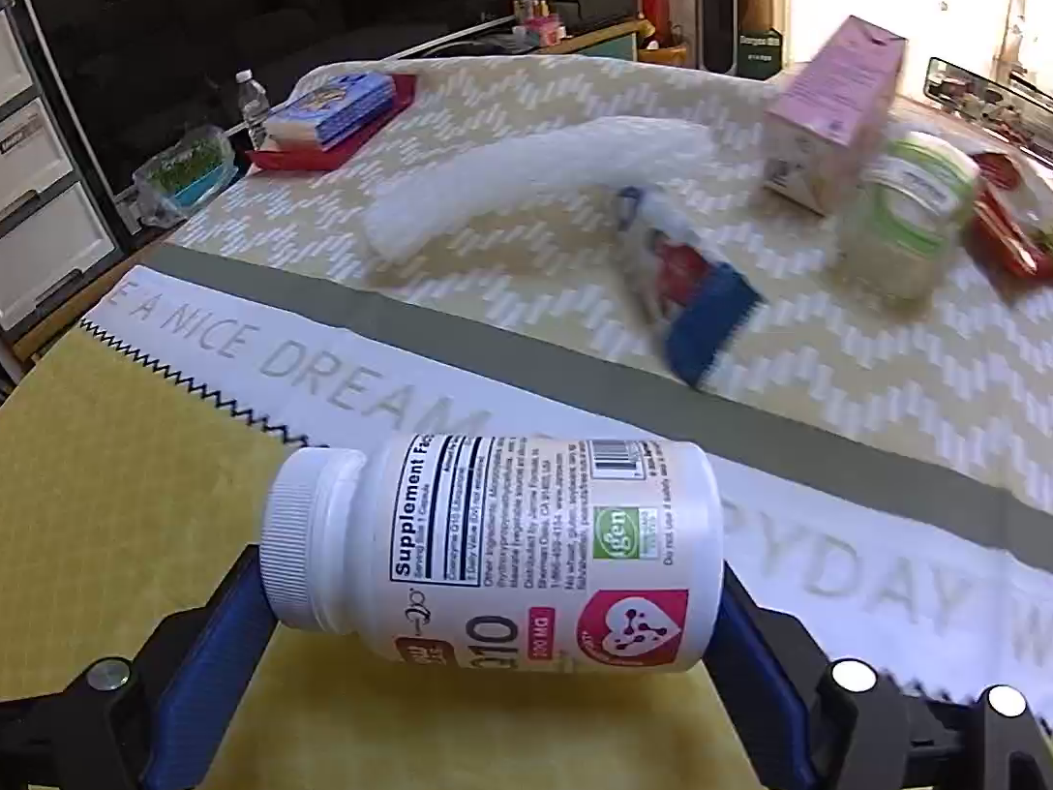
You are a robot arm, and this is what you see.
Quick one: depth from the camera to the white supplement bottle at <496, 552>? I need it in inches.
3.8 in
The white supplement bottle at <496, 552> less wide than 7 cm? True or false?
True
